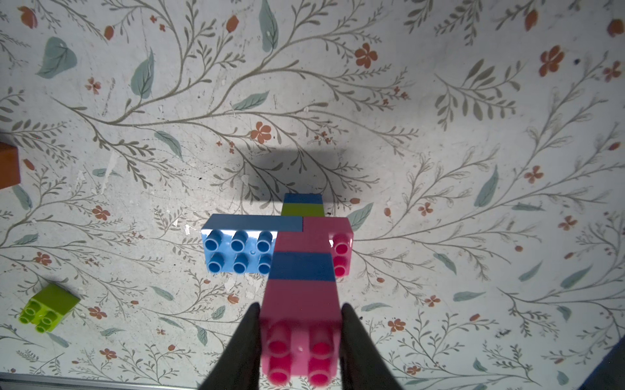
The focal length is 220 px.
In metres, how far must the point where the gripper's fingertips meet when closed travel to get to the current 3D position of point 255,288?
0.147

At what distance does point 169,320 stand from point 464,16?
365 mm

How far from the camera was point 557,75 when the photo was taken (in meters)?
0.155

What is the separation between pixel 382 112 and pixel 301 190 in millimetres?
86

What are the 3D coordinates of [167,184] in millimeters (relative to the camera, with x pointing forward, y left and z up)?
(187, 116, 5)

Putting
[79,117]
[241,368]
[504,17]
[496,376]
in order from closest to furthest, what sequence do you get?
[241,368] → [504,17] → [79,117] → [496,376]

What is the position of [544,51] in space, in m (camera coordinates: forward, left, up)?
(0.150, -0.166, 0.090)

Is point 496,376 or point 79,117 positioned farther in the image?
point 496,376

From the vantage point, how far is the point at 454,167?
0.589 ft

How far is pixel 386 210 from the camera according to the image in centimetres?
19.4

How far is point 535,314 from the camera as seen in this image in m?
0.235

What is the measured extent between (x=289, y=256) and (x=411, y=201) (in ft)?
0.425

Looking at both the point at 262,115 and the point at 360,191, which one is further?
the point at 360,191

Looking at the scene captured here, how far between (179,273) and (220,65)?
0.605 feet

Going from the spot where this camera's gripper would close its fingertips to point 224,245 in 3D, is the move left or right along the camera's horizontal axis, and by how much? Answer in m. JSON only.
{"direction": "left", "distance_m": 0.052}

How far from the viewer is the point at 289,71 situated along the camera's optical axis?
156 millimetres

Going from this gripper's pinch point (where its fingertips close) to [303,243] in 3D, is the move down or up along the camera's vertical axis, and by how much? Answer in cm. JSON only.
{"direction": "up", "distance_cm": 2.3}

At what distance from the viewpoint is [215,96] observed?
0.532ft

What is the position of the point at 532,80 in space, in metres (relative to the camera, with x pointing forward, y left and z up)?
(0.156, -0.165, 0.074)

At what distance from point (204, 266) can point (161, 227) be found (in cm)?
5.3

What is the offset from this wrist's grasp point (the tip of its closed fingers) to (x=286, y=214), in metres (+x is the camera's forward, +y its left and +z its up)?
(0.065, 0.013, 0.034)

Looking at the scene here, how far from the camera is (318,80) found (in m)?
0.158

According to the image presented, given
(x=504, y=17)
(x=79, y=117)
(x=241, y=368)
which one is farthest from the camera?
(x=79, y=117)

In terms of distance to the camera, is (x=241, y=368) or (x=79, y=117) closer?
(x=241, y=368)

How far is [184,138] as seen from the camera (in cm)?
17.3

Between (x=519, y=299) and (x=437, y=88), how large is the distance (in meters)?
0.228

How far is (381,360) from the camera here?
0.210ft
